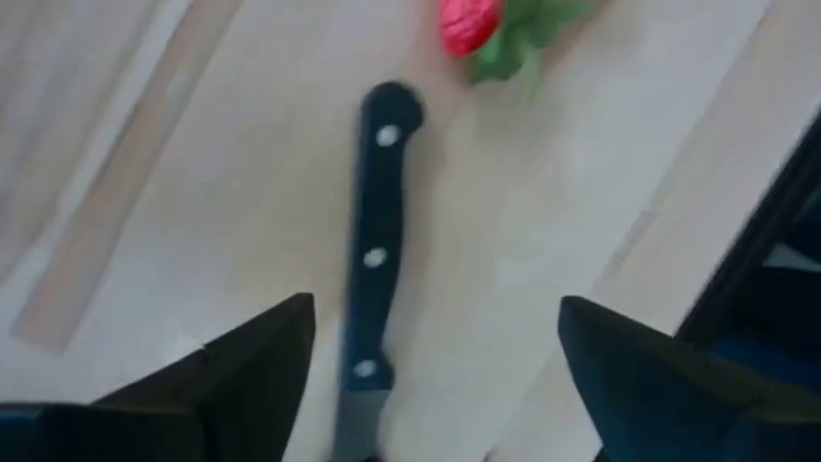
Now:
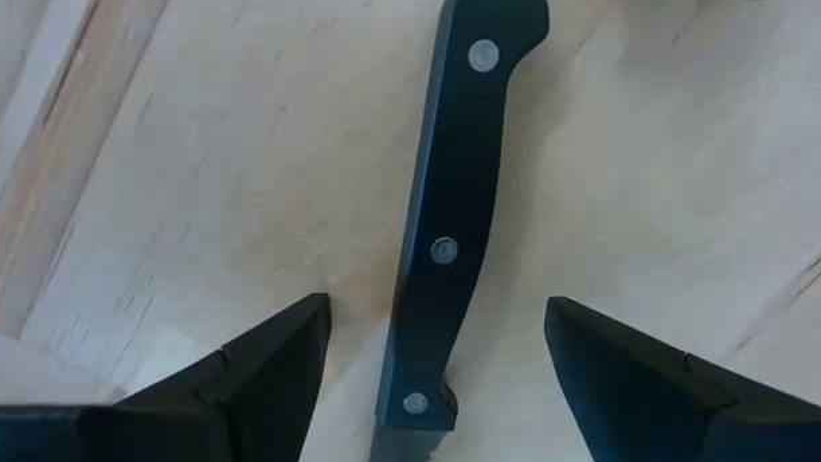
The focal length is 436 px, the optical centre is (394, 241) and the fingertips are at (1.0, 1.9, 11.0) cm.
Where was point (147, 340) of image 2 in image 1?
[163, 346]
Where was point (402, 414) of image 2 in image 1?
[356, 378]
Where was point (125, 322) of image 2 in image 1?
[147, 334]
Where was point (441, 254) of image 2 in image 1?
[372, 261]
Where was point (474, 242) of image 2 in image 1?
[393, 251]
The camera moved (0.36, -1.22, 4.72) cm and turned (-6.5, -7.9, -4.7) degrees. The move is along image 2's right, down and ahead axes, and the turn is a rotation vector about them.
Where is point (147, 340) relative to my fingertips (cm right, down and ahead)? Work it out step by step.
In image 1: (163, 346)
Lens distortion: small
With the camera's turn undone = (163, 346) rotated by (6.5, 7.9, 4.7) degrees = (233, 275)
Disparity in x = 233 - 147 = 86 px
Pixels from centre = 233 - 394 = -161 px
Depth = (focal length · move right - pixels from centre · move ahead) / disparity = (436 · 0.36 - (-161) · 4.72) / 86 = (156.96 - (-759.92)) / 86 = 916.88 / 86 = 10.7 cm
Right of the camera = (x - centre x) · depth / focal length = (147 - 394) · 10.7 / 436 = -6.1 cm
Down from the camera = (y - centre y) · depth / focal length = (340 - 241) · 10.7 / 436 = 2.4 cm
From the fingertips = (right, down, depth) - fingertips = (-6.1, 2.4, 10.7) - (1.0, 1.9, 11.0) = (-7.1, 0.5, -0.3) cm
Between the fingers? no
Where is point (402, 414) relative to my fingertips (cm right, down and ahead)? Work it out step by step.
In image 1: (356, 378)
Lens distortion: small
With the camera's turn undone = (356, 378) rotated by (6.5, 7.9, 4.7) degrees = (408, 324)
Disparity in y = 324 - 414 = -90 px
Pixels from centre = 324 - 241 = 83 px
Depth = (focal length · move down - pixels from centre · move ahead) / disparity = (436 · (-1.22) - 83 · 4.72) / (-90) = (-531.92 - 391.76) / (-90) = -923.68 / (-90) = 10.3 cm
Right of the camera = (x - centre x) · depth / focal length = (402 - 394) · 10.3 / 436 = 0.2 cm
Down from the camera = (y - centre y) · depth / focal length = (414 - 241) · 10.3 / 436 = 4.1 cm
From the fingertips = (right, down, depth) - fingertips = (0.2, 4.1, 10.3) - (1.0, 1.9, 11.0) = (-0.8, 2.2, -0.7) cm
Between the fingers? no
